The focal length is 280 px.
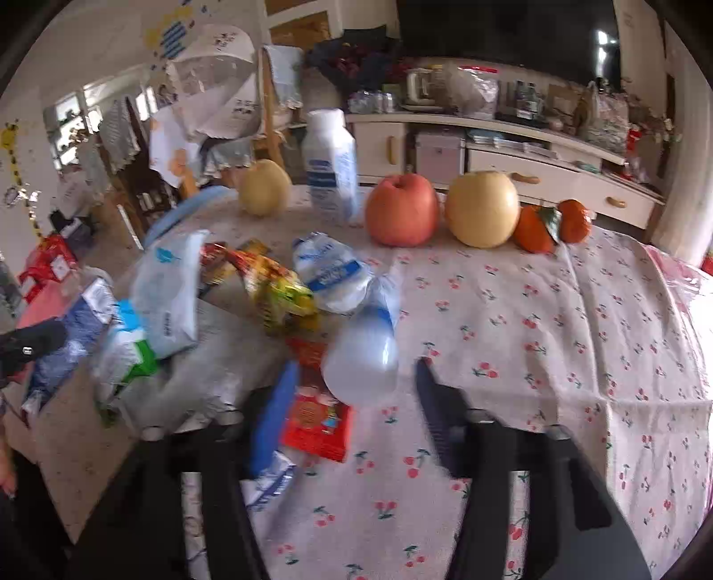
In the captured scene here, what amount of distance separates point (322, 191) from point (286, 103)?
124.7 cm

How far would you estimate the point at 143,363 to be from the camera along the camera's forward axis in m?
0.149

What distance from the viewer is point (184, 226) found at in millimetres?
398

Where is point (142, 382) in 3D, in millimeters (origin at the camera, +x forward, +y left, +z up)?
(143, 154, -62)

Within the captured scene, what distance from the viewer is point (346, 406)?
0.152 m

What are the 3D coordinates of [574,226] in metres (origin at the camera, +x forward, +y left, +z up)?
(0.233, -0.244, 0.078)

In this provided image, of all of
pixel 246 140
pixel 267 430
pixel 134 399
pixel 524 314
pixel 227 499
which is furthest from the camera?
pixel 246 140

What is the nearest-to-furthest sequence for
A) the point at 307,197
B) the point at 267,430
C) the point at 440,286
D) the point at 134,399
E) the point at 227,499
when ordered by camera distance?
the point at 227,499 → the point at 267,430 → the point at 134,399 → the point at 440,286 → the point at 307,197

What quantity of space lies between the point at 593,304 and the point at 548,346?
0.274ft

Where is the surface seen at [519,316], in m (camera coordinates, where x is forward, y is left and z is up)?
(0.194, -0.129, -0.017)

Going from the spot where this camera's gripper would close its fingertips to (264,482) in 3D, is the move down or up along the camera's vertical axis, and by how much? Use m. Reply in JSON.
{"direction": "down", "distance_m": 0.051}

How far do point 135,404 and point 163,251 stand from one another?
15.1cm

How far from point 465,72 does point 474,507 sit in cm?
131.6

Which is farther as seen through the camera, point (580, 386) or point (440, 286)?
point (440, 286)

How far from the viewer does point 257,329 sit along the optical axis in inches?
8.16

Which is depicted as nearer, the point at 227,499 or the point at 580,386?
the point at 227,499

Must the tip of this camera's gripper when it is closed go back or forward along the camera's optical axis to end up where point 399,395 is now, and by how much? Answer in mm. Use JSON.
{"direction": "forward", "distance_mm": 35}

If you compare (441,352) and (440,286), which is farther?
(440,286)

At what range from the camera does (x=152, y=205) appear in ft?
4.378

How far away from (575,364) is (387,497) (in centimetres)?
16.1

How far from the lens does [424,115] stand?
39.46 inches

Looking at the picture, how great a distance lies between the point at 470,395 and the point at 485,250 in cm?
16.2

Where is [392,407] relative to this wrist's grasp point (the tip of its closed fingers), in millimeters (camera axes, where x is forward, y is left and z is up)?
(29, -20, -32)

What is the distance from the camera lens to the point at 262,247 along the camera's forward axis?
0.293 metres

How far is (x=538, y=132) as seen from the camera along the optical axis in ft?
2.810

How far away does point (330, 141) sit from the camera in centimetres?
25.3

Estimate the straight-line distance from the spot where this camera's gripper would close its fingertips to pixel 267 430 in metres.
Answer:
0.063
